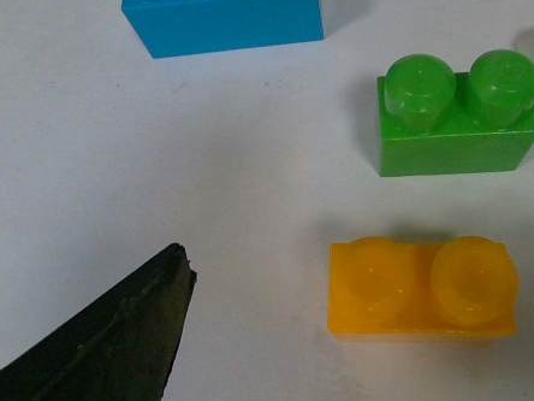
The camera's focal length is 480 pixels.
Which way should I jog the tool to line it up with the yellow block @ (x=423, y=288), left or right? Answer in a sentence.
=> Measured against the claw, the yellow block @ (x=423, y=288) lies right.
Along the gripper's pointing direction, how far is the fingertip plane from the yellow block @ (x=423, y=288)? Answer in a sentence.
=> Only counting the approach direction, the yellow block @ (x=423, y=288) is forward of the fingertip plane by 3.8 centimeters.
